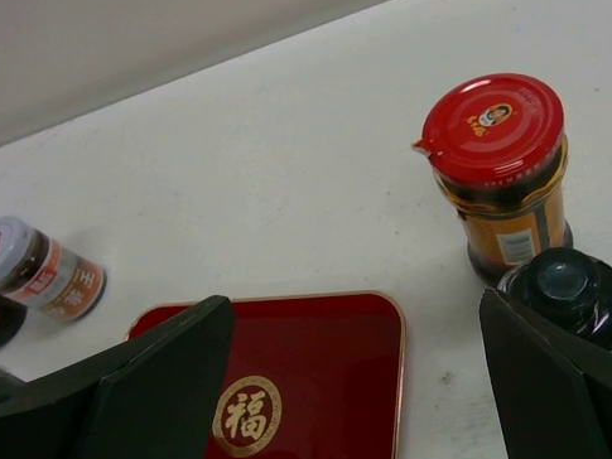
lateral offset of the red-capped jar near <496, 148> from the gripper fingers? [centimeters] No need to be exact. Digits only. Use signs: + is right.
+6
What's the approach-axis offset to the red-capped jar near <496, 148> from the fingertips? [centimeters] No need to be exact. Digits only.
9
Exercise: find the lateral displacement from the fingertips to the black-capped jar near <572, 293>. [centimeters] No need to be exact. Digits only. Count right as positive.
+7
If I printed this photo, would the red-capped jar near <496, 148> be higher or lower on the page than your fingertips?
Higher
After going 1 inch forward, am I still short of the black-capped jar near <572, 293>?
Nope
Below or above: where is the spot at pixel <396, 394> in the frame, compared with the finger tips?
Below
